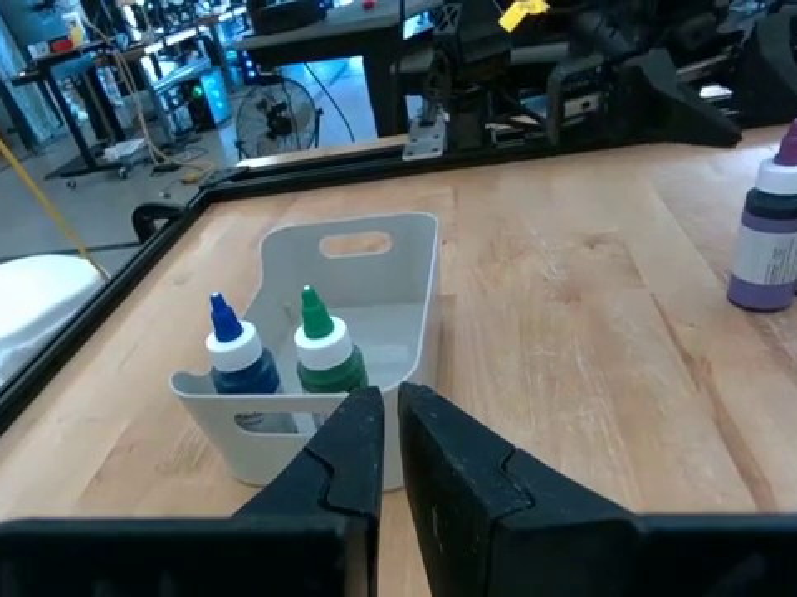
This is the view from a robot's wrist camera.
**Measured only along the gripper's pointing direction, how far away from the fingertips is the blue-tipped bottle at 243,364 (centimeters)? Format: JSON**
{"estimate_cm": 15.5}

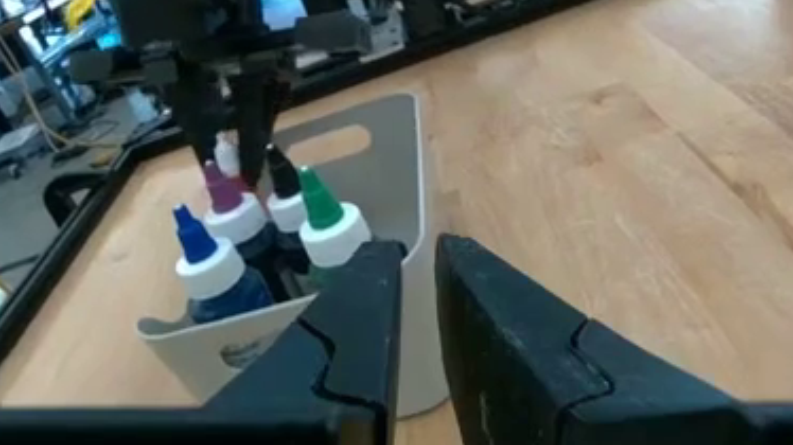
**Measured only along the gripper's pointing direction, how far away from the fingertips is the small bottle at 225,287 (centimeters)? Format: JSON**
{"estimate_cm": 15.5}

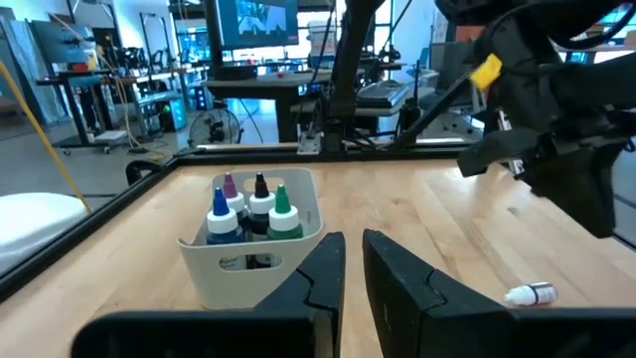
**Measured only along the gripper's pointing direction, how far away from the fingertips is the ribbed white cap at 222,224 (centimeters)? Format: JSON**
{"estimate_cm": 16.4}

